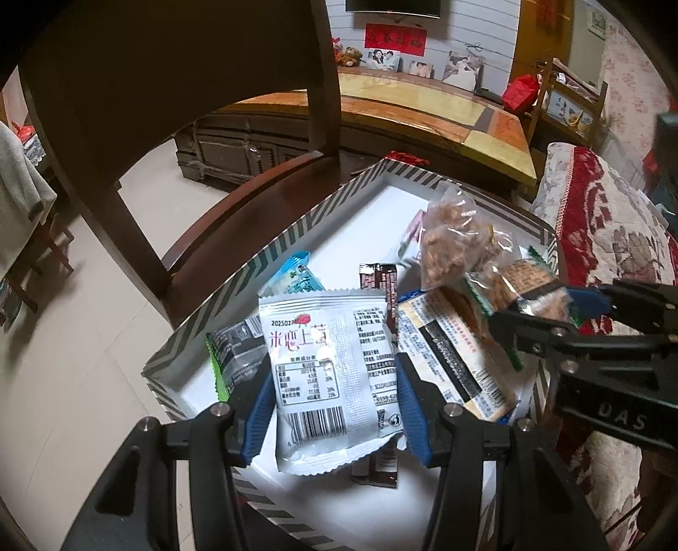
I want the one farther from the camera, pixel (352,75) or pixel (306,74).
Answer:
Pixel (352,75)
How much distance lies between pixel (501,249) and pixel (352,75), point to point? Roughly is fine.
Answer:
49 inches
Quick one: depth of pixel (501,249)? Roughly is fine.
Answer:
6 inches
